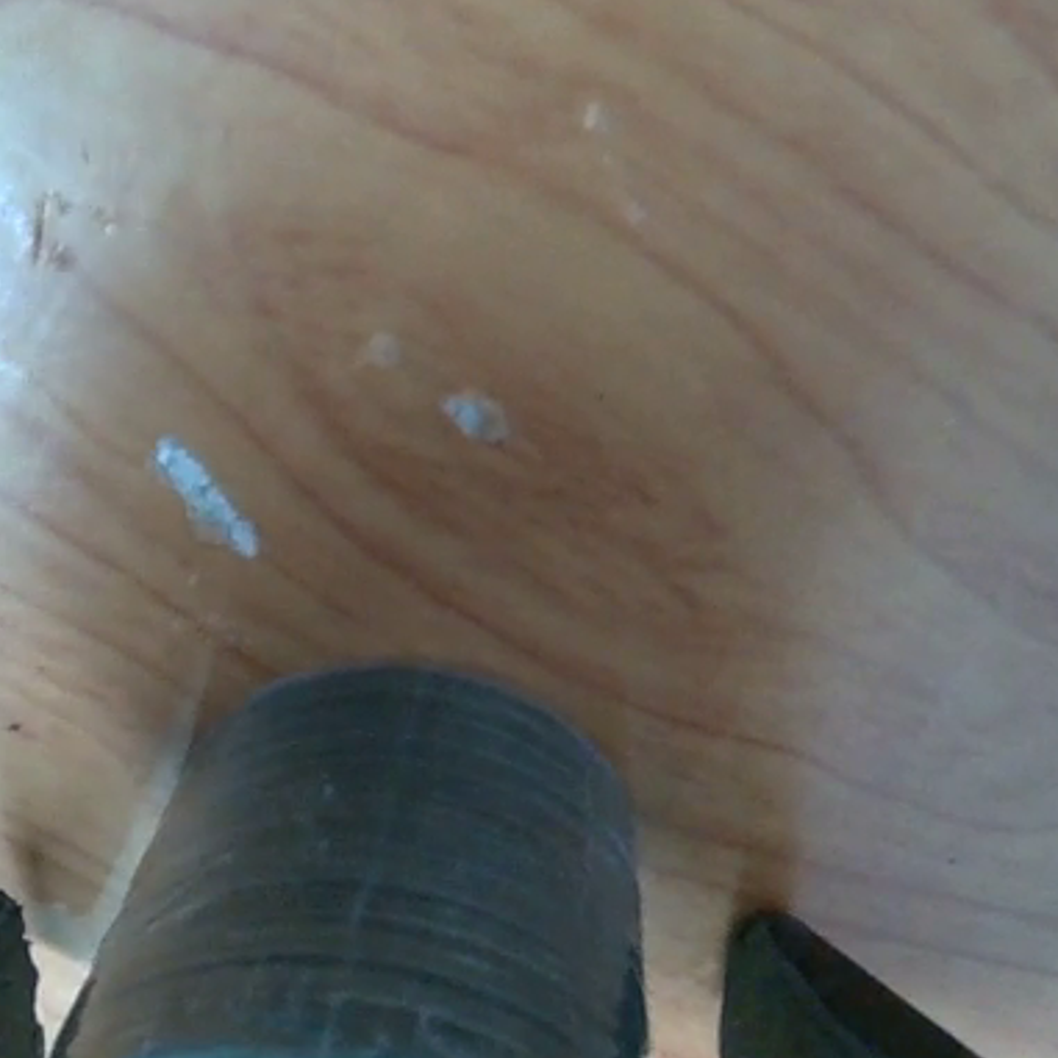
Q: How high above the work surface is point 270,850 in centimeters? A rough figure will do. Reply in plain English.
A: It's 2cm up.
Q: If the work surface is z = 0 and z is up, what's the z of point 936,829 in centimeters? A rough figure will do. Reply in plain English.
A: It's 0cm up.
